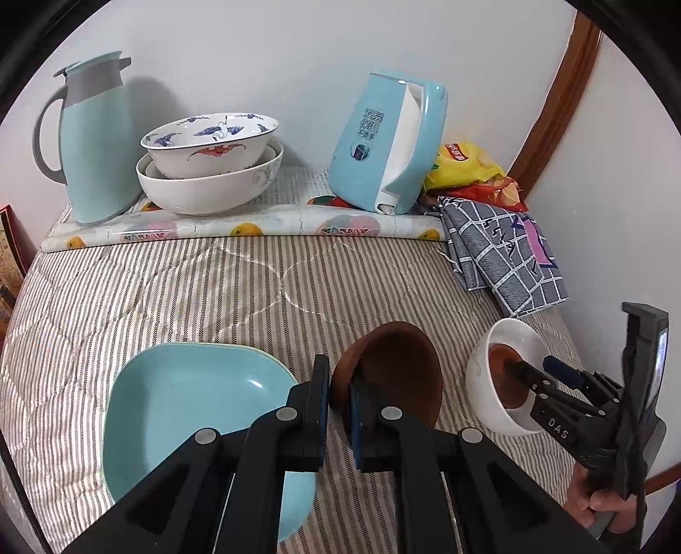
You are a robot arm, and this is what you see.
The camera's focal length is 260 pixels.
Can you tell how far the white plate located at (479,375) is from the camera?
Around 19.5 cm

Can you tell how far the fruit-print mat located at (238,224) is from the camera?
Around 27.3 cm

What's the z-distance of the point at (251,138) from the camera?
Around 23.0 cm

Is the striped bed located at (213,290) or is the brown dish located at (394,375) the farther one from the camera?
The striped bed

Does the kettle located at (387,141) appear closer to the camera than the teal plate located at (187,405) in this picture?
No

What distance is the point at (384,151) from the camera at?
Around 29.0 cm

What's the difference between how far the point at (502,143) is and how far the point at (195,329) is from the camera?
Around 23.9 cm

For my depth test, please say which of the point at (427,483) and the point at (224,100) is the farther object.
The point at (224,100)

